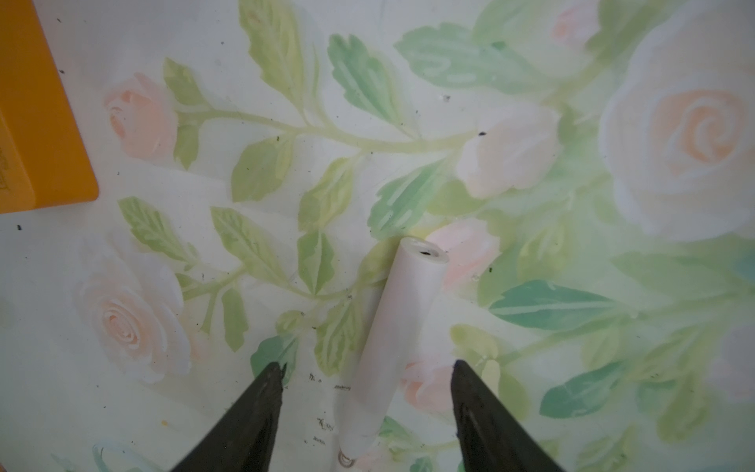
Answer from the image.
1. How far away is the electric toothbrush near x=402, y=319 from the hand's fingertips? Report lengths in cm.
3.7
